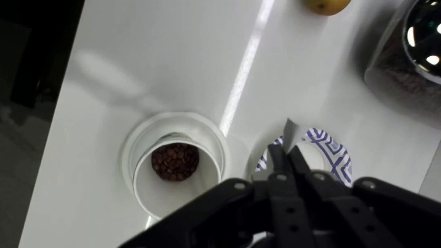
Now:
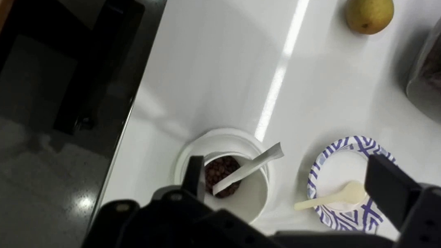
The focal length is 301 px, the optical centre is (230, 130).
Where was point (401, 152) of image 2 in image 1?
[356, 142]
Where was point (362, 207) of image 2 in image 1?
hidden
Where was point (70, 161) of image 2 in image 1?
[34, 134]
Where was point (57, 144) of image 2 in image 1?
[18, 117]
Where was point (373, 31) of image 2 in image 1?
[331, 12]
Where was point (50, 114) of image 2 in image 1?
[8, 85]
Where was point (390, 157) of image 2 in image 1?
[342, 150]
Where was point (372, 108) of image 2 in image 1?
[328, 96]
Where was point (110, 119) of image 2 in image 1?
hidden
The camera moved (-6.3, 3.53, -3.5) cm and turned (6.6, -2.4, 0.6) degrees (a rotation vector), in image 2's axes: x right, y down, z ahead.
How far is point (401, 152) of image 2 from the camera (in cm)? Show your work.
Match in image 1: (356, 142)
Lens distortion: small
With the camera's turn undone = (356, 142) rotated by (-6.6, 2.4, -0.6) degrees = (373, 176)
Disparity in x = 373 - 401 = -28 px
Pixels from centre = 373 - 230 = 143 px
Depth = (focal length * move right - pixels from centre * move ahead) / disparity = (301 * (-6.3) - 143 * (-3.5)) / (-28) = (-1896.3 - (-500.5)) / (-28) = -1395.8 / (-28) = 49.9 cm
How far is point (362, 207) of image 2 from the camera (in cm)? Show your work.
Match in image 1: hidden, so can't triangulate
Depth ~ 48.9 cm
